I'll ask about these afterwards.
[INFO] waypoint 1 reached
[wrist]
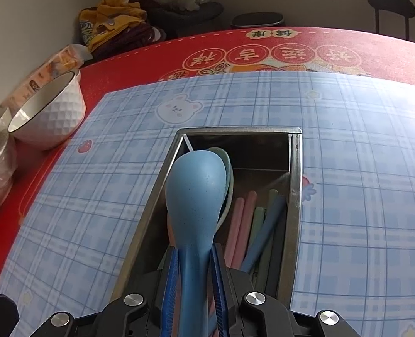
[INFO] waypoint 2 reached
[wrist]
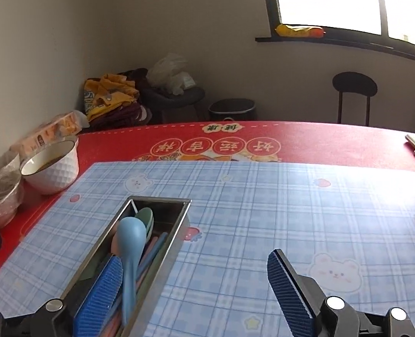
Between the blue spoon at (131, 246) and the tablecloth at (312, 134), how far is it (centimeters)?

It comes to 44.6 centimetres.

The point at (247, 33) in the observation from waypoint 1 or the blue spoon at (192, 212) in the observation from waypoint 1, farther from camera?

The point at (247, 33) in the observation from waypoint 1 is further away.

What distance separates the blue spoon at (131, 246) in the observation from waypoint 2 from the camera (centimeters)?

Close to 24.7 centimetres.

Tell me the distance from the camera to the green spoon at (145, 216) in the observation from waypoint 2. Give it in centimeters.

I'd estimate 29.8 centimetres.

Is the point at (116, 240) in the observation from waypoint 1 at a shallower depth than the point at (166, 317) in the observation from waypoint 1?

No

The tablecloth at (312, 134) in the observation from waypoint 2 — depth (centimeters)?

50.3 centimetres.

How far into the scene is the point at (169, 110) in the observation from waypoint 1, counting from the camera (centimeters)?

Somewhere near 28.7 centimetres.

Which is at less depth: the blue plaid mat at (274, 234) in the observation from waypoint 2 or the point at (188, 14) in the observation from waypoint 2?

Looks like the blue plaid mat at (274, 234) in the observation from waypoint 2.

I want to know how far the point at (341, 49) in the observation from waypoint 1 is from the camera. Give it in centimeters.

Estimated at 30.5 centimetres.

